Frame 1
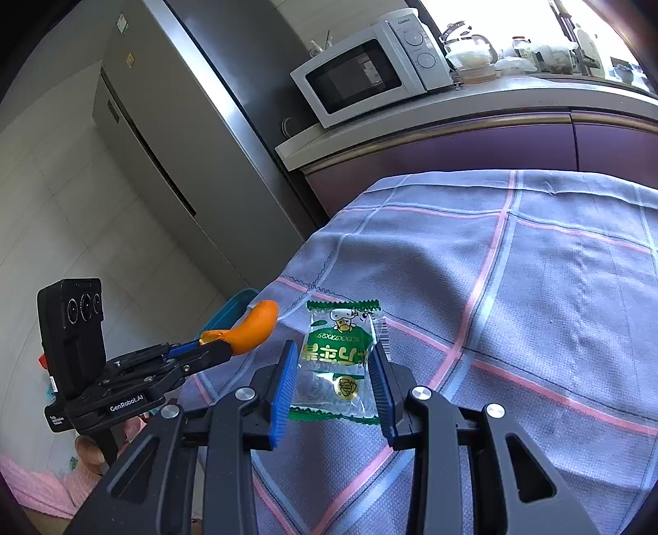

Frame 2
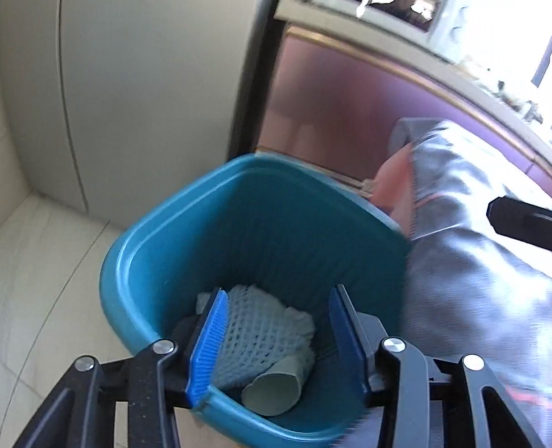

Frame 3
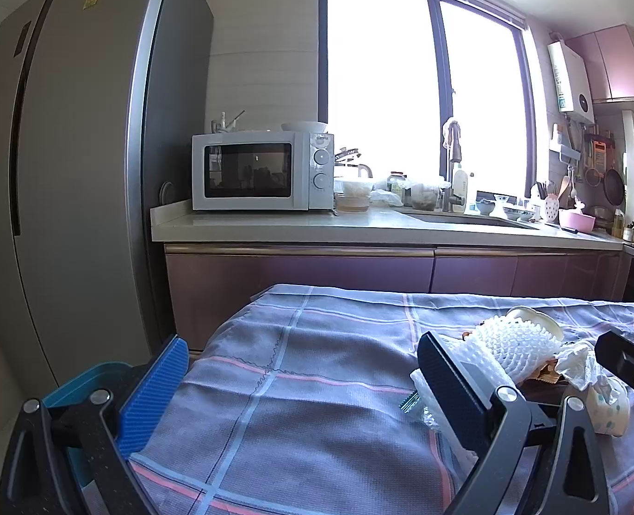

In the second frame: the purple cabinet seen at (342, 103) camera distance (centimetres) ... 55.6
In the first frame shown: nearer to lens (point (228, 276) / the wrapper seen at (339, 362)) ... wrapper seen at (339, 362)
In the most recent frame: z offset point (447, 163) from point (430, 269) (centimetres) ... 50.0
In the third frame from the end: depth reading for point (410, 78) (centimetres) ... 48.5
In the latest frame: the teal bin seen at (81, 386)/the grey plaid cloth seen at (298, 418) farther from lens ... teal bin
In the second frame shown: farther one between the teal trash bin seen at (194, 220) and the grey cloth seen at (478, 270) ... teal trash bin
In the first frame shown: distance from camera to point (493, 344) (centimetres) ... 13.1
